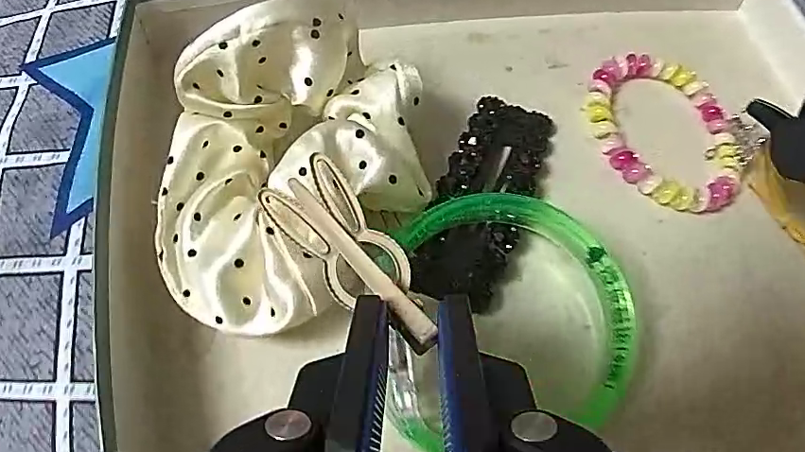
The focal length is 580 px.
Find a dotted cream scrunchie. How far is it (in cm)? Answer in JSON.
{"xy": [278, 86], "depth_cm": 16.7}
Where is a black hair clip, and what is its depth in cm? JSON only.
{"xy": [504, 142], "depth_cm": 19.5}
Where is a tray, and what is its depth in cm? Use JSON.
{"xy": [773, 359], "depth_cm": 16.5}
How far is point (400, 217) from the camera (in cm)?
16.2
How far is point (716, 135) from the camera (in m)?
0.208
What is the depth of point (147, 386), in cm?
13.4
